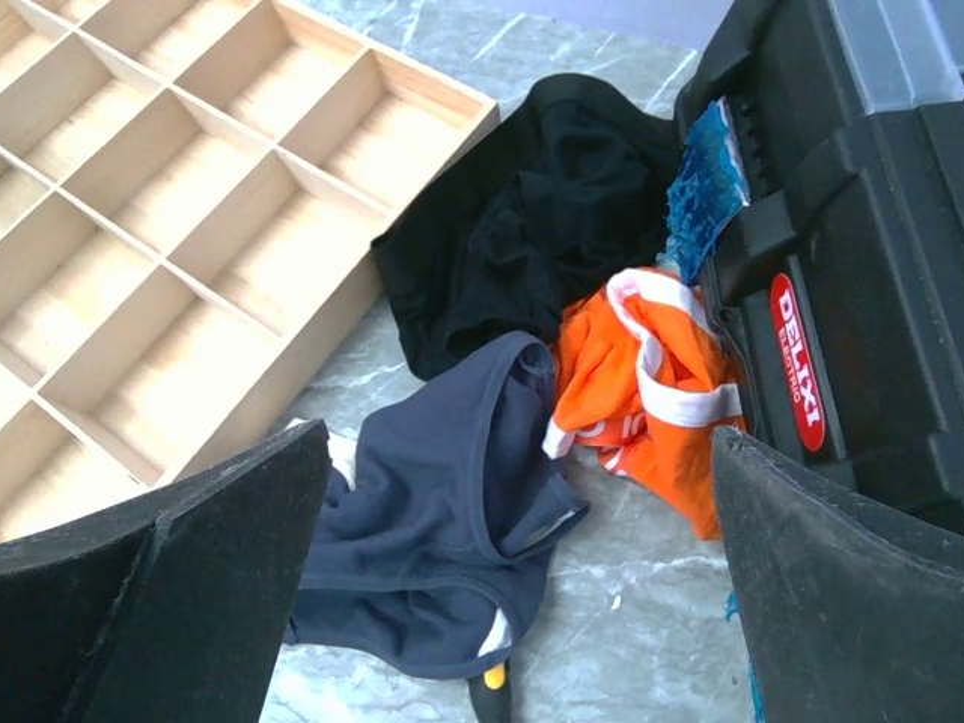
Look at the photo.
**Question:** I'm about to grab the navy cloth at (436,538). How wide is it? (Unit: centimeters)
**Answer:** Looks like 12 centimeters.

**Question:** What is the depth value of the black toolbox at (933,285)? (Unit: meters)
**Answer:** Its depth is about 0.22 meters.

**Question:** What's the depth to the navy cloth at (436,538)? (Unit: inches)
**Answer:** Looks like 14 inches.

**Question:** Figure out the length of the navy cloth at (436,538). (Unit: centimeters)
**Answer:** It comes to about 19 centimeters.

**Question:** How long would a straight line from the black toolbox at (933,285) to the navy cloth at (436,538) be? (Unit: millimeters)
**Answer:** Approximately 256 millimeters.

